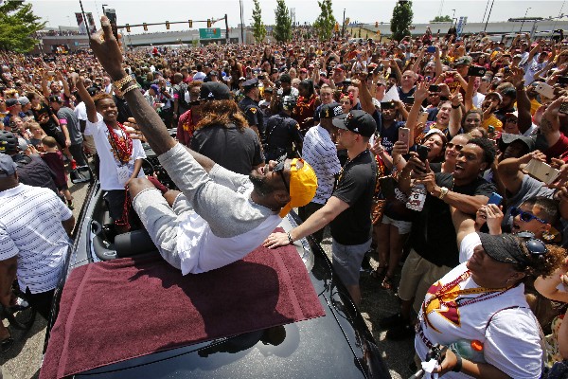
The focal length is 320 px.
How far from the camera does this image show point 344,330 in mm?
2123

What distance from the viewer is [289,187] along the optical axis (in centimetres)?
194

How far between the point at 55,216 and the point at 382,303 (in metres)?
3.53

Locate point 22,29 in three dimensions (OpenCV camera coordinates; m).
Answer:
(-35.16, -21.43, 43.56)

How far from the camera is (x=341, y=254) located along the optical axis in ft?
10.6

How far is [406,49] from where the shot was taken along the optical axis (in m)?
16.3

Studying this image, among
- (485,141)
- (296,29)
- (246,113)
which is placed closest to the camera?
(485,141)

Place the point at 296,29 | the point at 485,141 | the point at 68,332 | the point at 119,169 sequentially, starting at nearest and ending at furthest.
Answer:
the point at 68,332 < the point at 485,141 < the point at 119,169 < the point at 296,29

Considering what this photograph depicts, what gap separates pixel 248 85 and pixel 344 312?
475 centimetres

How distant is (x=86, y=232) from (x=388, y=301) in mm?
3283

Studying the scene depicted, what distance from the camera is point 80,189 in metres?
7.04

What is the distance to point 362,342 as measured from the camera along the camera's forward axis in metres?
2.13

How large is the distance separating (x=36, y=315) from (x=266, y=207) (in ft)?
11.2

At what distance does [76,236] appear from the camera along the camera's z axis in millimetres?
2850

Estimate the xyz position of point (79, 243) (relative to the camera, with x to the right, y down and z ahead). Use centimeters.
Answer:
(-170, 45, 270)

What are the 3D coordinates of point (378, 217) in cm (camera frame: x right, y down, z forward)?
(115, 34, 397)

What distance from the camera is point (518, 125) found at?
189 inches

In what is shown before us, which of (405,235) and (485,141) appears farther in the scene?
(405,235)

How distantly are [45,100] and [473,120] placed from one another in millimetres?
9190

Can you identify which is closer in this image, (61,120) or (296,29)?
(61,120)

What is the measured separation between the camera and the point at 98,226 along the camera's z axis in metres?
2.88

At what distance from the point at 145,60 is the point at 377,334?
26505 millimetres

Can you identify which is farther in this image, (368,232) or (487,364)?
(368,232)
